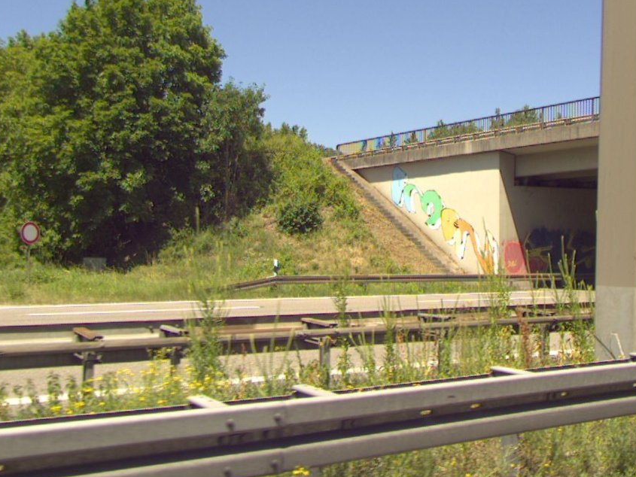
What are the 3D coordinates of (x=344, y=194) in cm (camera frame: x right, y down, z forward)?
(132, -215, 3778)

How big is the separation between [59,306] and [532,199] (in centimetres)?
2481

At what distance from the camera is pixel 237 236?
3590cm

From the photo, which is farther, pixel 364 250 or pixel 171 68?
pixel 171 68

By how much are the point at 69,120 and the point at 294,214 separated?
1161 cm

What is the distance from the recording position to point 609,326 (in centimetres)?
659

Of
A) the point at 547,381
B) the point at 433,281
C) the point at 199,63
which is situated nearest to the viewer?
the point at 547,381

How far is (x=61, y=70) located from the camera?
35.6 metres

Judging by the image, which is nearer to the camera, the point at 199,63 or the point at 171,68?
the point at 171,68

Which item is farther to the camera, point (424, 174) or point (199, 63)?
point (199, 63)

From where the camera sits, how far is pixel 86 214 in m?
35.7

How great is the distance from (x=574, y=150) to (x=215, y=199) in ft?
56.8

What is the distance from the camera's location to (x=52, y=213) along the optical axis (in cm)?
3699

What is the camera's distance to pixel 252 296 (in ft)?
73.1

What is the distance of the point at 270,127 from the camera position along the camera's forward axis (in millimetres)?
44330

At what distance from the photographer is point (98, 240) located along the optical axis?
4269cm

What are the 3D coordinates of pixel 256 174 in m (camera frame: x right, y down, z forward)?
(-3.31, -3.27, 39.28)

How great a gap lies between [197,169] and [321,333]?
3202 centimetres

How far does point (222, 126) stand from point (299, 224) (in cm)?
598

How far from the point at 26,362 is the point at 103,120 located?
30.7 m

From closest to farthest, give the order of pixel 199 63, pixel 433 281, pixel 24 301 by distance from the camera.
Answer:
1. pixel 24 301
2. pixel 433 281
3. pixel 199 63

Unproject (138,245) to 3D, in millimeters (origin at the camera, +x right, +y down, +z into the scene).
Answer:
(-9446, 364, 38586)

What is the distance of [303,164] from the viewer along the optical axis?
1537 inches
